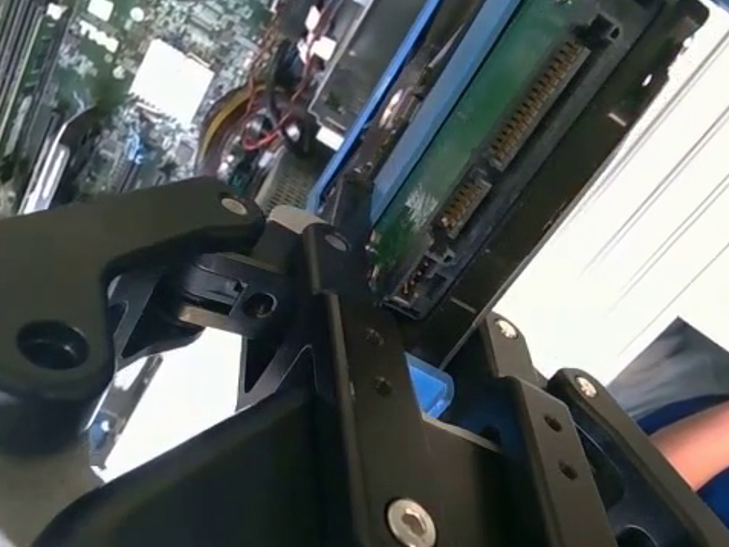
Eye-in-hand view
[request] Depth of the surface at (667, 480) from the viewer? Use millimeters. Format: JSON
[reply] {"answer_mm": 102}
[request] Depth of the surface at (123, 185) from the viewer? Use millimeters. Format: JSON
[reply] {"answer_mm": 457}
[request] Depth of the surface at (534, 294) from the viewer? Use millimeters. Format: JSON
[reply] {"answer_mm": 539}
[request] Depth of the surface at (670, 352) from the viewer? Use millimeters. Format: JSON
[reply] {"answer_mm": 935}
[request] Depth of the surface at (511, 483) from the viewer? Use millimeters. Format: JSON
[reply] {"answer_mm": 90}
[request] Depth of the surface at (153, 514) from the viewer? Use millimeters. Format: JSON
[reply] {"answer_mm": 62}
